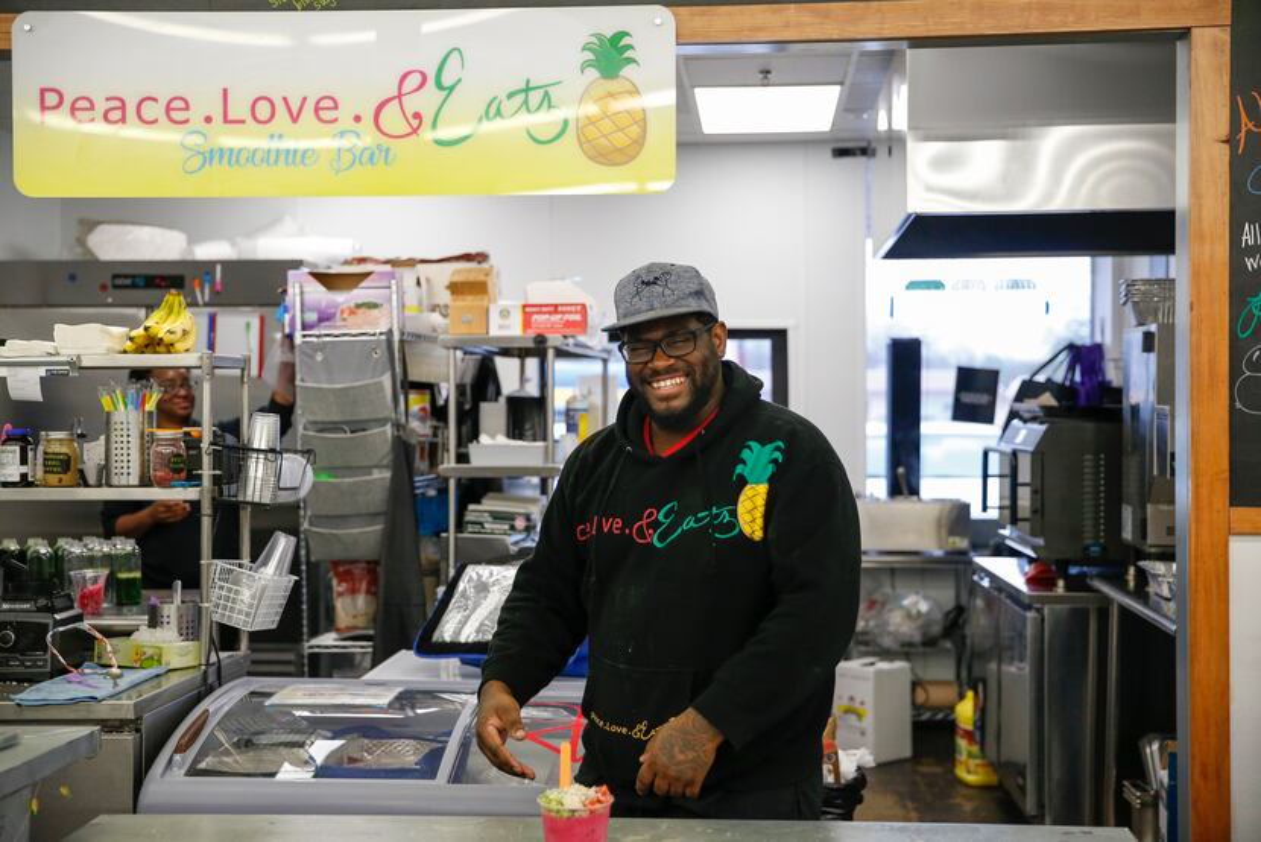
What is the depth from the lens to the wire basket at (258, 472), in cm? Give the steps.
Edge pixels: (215, 474), (313, 481)
True size across the line of sight: about 26.1 cm
Size in pixels = sqrt((313 - 215)^2 + (481 - 474)^2) = 98 px
Focal length: about 1340 px
Distance = focal length * true size / size in pixels = 1340 * 26.1 / 98 = 356.9 cm
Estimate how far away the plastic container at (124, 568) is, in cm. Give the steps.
Edge pixels: (126, 538), (126, 607)
True size across the line of sight: about 19.1 cm
Size in pixels = 607 - 538 = 69 px
Distance = focal length * true size / size in pixels = 1340 * 19.1 / 69 = 370.9 cm
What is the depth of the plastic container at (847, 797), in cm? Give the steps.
Edge pixels: (864, 770), (823, 818)
True size across the line of sight: about 19.4 cm
Size in pixels = sqrt((864 - 823)^2 + (818 - 770)^2) = 63 px
Distance = focal length * true size / size in pixels = 1340 * 19.4 / 63 = 412.6 cm
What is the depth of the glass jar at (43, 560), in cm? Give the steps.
Edge pixels: (39, 537), (44, 588)
True size across the line of sight: about 13.8 cm
Size in pixels = sqrt((44 - 39)^2 + (588 - 537)^2) = 51 px
Distance = focal length * true size / size in pixels = 1340 * 13.8 / 51 = 362.6 cm
